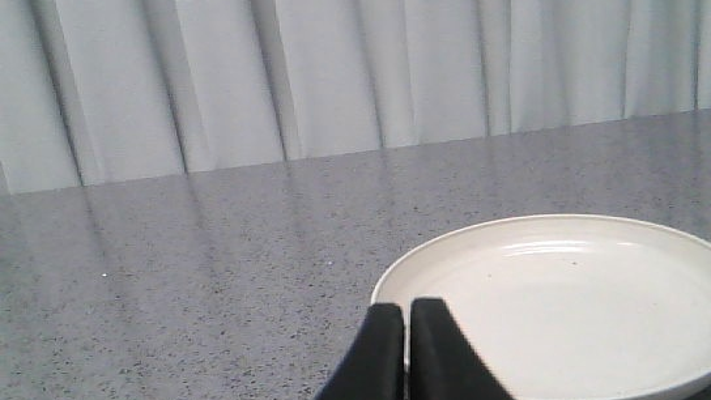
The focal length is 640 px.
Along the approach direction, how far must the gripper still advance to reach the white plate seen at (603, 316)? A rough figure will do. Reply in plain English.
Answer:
20 cm.
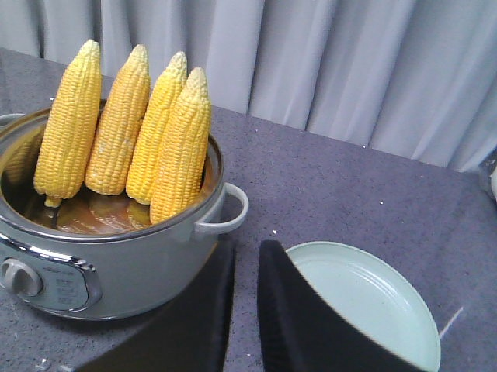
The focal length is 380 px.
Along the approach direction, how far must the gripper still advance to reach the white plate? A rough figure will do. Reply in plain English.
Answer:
28 cm.
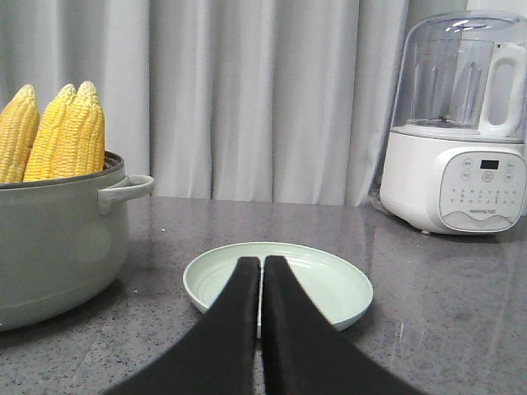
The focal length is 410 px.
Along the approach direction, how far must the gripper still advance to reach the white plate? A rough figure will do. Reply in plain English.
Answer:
28 cm.
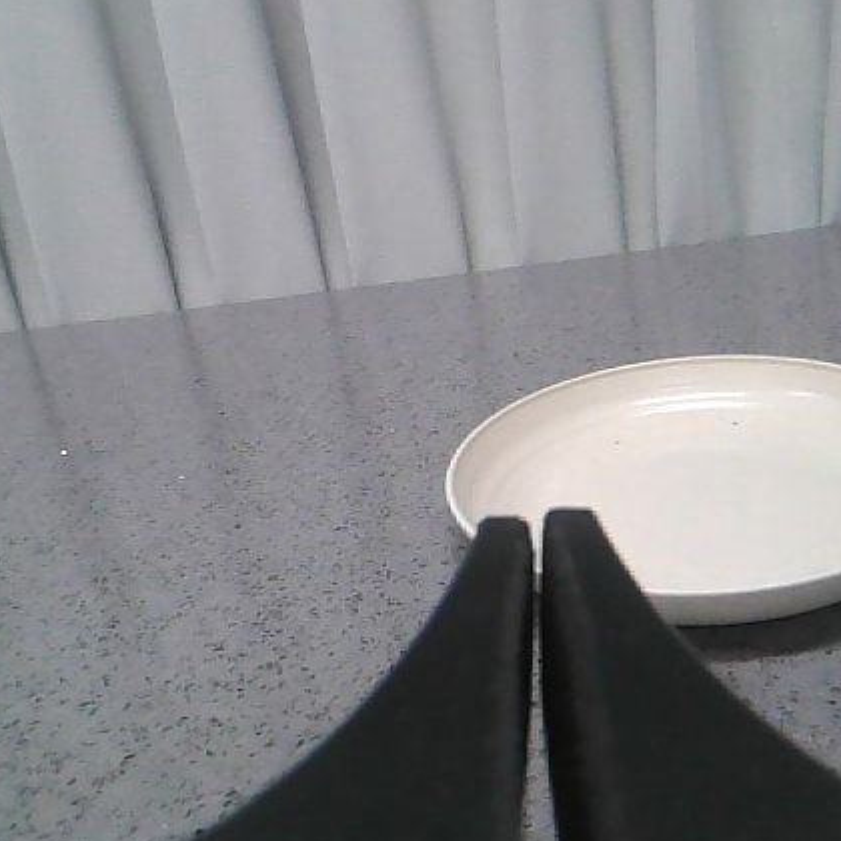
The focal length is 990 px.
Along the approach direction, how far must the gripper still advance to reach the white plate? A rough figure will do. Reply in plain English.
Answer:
24 cm.
